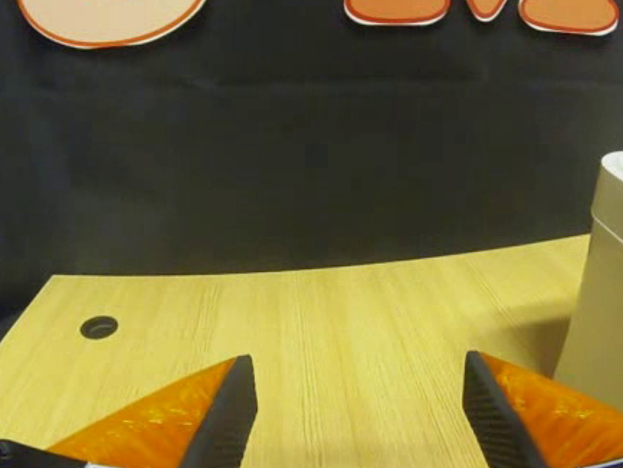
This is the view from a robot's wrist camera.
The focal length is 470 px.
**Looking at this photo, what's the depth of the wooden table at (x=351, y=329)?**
0.569 m

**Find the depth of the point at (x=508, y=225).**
0.640 m

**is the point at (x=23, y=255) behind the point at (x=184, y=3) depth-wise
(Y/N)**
Y

